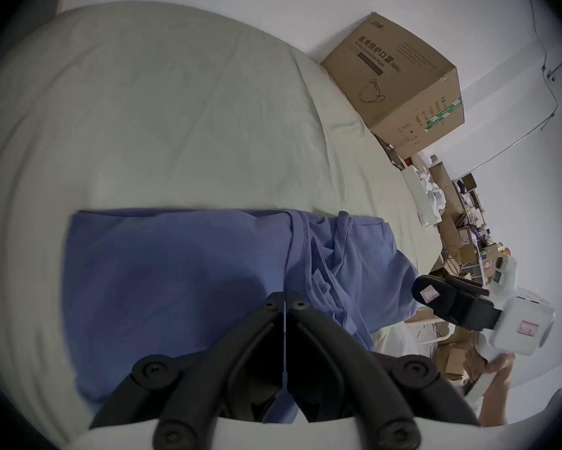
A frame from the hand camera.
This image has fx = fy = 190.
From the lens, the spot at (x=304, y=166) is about 266 millimeters away.
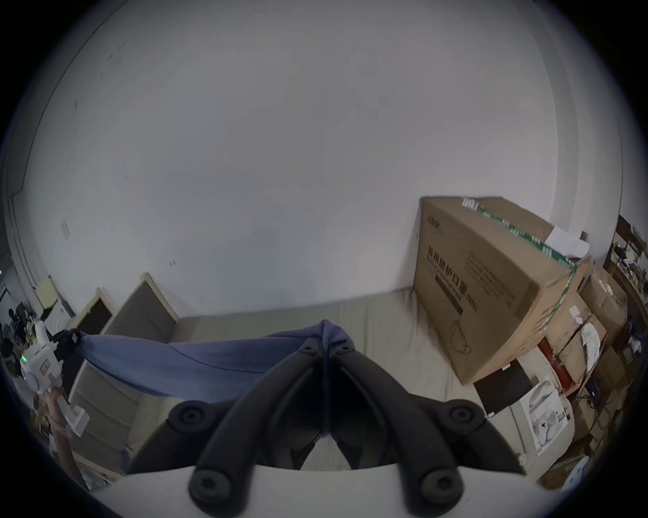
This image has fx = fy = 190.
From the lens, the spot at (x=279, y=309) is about 995 millimeters away.
